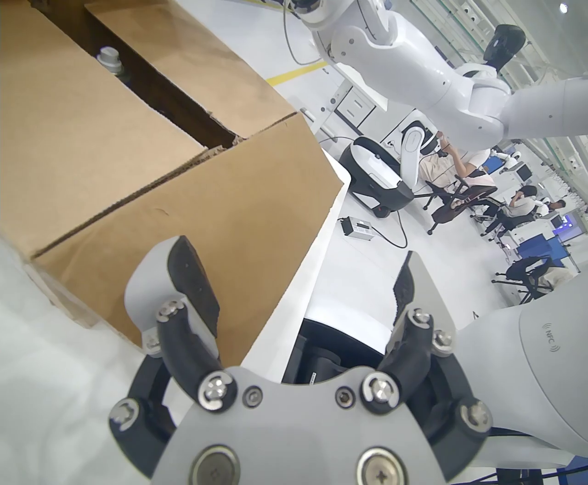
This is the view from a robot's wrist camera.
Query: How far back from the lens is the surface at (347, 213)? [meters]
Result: About 1.81 m.
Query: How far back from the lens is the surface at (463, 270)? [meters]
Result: About 2.77 m.
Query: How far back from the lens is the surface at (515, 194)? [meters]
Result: About 3.65 m.
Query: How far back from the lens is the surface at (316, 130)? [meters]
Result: About 1.59 m.
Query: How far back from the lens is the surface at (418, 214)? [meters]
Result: About 2.69 m.
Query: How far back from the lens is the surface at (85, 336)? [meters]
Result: About 0.19 m.
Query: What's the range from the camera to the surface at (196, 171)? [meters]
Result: About 0.15 m.
